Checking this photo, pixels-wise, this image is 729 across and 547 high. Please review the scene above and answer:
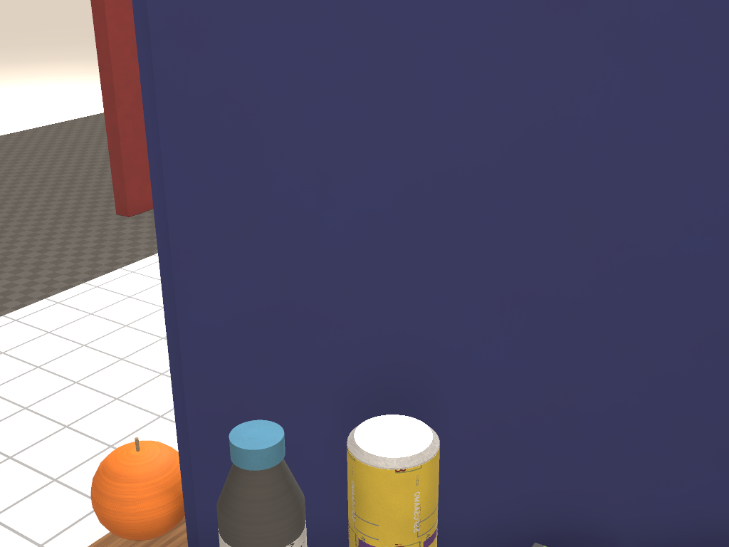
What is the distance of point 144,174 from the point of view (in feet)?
12.574

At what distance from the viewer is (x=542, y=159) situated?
496 millimetres

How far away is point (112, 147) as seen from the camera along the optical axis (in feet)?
12.210

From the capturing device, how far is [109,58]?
140.22 inches

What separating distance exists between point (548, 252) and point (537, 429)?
0.396 ft

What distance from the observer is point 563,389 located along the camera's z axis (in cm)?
55.1

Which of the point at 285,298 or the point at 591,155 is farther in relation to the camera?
the point at 285,298

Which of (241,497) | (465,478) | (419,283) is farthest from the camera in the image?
(465,478)

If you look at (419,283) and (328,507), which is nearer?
(419,283)

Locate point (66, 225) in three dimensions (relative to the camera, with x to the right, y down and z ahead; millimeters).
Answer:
(-1265, -204, 3723)

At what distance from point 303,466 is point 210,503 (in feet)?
0.231

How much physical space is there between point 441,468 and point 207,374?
16.3 cm

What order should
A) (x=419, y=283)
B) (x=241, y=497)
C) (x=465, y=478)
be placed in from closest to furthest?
(x=241, y=497)
(x=419, y=283)
(x=465, y=478)

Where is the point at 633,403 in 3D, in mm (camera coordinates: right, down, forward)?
(170, 82, 554)

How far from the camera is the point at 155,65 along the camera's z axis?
479 mm

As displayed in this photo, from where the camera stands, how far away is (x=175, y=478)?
60.5cm

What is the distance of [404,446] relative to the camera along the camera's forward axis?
1.608ft

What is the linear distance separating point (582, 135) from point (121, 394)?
0.512 meters

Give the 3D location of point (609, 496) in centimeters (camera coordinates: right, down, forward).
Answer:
(16.2, 14.8, 58.0)

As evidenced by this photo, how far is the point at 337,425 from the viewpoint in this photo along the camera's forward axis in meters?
0.563

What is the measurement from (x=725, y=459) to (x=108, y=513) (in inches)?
16.12

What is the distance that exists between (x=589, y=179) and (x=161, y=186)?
0.807ft
